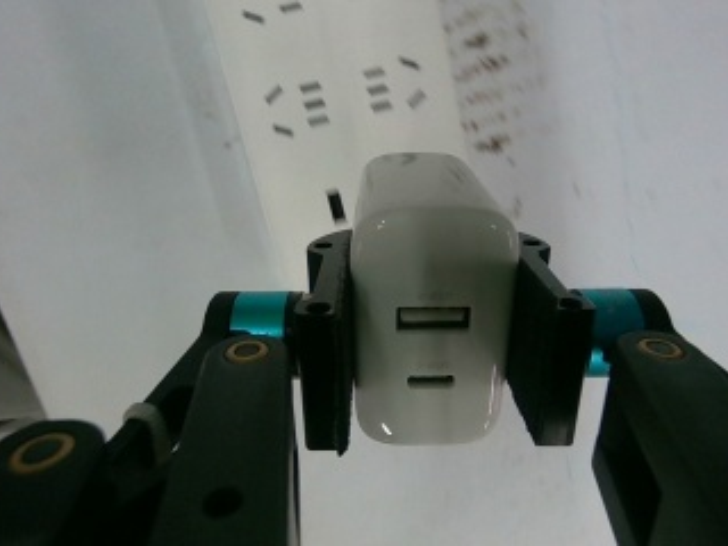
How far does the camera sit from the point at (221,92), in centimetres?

Around 21.8 cm

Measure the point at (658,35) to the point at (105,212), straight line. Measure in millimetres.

Around 269 mm

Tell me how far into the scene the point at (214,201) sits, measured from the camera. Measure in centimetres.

Around 22.8 cm

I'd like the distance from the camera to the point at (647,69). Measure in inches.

Around 9.1 in

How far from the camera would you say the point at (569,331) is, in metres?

Around 0.080 m

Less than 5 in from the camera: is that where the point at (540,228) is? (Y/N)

N

